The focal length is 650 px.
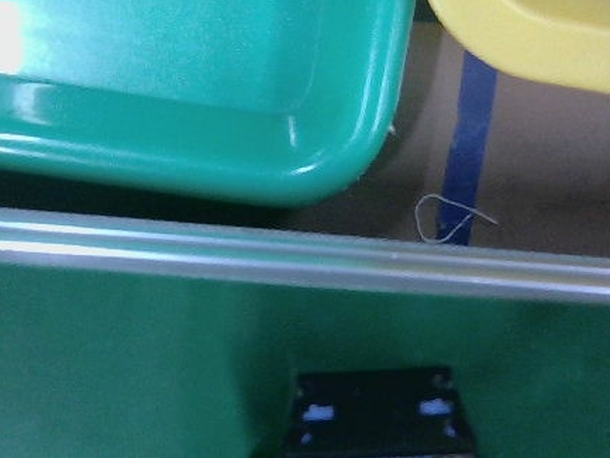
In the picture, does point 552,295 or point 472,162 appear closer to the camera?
point 552,295

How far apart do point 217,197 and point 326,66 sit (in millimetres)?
46

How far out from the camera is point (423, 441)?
121 millimetres

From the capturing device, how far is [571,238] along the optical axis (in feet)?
0.653

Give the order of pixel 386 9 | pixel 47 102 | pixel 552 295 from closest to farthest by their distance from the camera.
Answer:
pixel 552 295 → pixel 386 9 → pixel 47 102

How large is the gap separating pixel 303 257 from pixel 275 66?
0.074m

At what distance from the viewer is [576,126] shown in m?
0.190

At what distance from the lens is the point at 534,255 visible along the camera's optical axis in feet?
0.472

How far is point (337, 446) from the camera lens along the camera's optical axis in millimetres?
122

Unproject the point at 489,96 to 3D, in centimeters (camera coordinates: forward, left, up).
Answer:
(18.8, -5.2, 3.8)

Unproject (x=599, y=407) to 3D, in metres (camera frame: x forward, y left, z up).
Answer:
(0.135, -0.062, -0.038)

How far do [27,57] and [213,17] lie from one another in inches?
2.10

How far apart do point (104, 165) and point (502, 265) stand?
0.102m

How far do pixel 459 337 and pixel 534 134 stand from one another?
0.085 metres

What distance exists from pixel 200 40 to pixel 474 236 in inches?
3.85

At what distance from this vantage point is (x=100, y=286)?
13.0cm

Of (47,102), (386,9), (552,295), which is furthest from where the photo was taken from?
(47,102)

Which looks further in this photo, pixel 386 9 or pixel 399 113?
pixel 399 113

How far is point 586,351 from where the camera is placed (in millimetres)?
131

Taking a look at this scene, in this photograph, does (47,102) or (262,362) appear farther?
(47,102)

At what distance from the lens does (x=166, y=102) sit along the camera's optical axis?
0.617 ft

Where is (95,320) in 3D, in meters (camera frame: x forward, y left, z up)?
(0.132, 0.042, -0.018)

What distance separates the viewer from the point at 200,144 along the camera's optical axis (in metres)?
0.175
